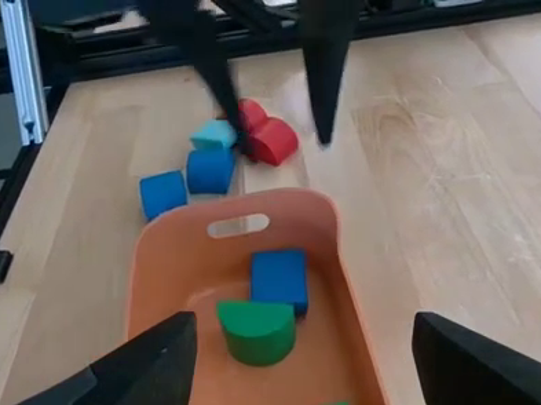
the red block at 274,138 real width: 3.6 centimeters
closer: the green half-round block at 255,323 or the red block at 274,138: the green half-round block
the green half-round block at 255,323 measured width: 3.5 centimeters
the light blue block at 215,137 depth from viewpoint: 34.4 centimeters
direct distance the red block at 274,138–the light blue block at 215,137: 4.6 centimeters
